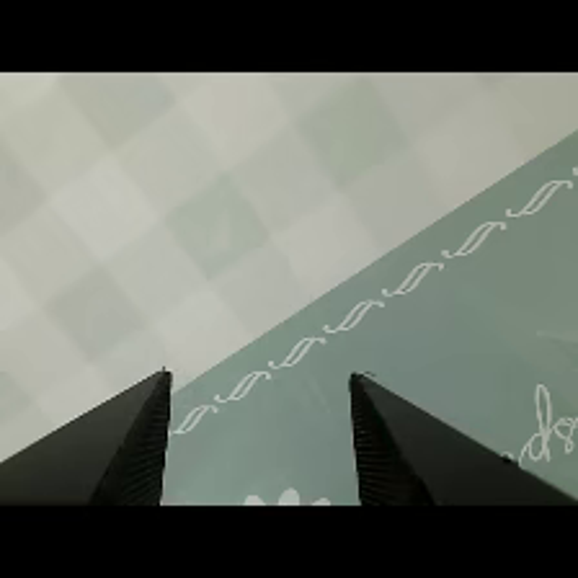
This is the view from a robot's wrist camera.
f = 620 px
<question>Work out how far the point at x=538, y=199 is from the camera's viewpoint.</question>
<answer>Approximately 30.0 cm.</answer>
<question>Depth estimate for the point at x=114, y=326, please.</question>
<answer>Approximately 32.3 cm.</answer>
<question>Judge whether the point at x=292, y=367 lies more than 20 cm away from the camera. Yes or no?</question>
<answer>Yes.</answer>
